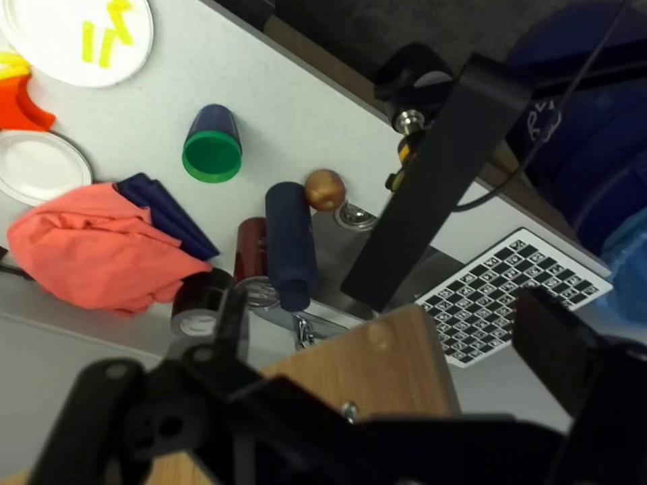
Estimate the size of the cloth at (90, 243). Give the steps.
True size ≈ 27.3 cm
Edges: (45, 203), (154, 301)
Size in the image = sqrt((154 - 45)^2 + (301 - 203)^2) = 147 px
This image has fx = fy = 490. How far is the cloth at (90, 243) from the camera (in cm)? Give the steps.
Distance from the camera = focal length * true size / size in the image = 490 * 27.3 / 147 = 91.0 cm
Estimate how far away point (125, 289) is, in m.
0.912
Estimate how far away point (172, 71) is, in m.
0.661
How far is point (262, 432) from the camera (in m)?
0.088
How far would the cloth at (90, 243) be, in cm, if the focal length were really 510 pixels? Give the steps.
Distance from the camera = focal length * true size / size in the image = 510 * 27.3 / 147 = 94.7 cm
